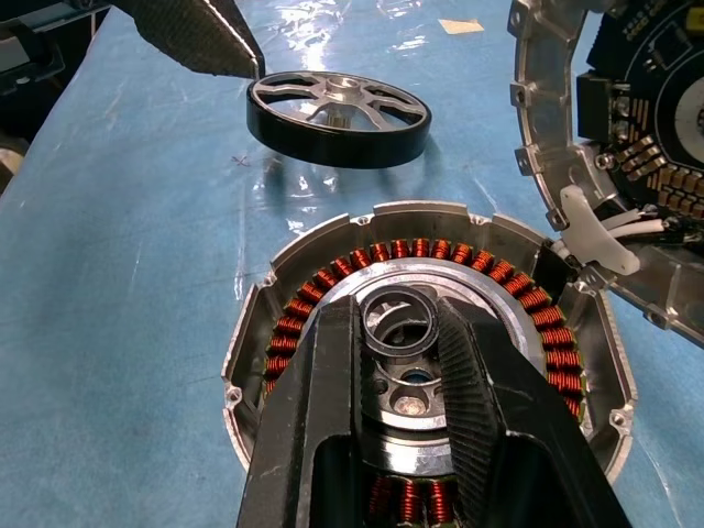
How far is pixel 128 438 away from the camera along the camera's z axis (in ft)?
0.47

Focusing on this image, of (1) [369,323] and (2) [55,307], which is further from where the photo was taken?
(2) [55,307]

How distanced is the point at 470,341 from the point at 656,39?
0.210 ft

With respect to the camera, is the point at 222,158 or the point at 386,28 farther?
the point at 386,28

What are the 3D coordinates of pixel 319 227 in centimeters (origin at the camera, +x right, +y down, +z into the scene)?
(-0.8, -1.2, 13.1)

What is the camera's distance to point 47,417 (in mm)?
150

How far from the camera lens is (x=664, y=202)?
0.09 meters

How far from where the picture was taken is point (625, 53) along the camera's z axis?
0.272 ft

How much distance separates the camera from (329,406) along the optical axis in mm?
64

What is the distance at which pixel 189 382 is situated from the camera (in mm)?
154

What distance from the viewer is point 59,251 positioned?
0.20 meters

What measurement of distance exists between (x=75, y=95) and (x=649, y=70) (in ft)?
1.14

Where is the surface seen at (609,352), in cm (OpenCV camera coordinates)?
(6.0, 2.0, 10.0)

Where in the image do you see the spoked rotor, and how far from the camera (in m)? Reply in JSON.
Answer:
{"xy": [336, 116], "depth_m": 0.195}

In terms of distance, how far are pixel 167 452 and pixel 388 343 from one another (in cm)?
8.4

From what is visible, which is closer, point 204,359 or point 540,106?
point 540,106

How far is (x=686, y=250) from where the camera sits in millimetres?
89

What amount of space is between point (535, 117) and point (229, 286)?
0.13 m
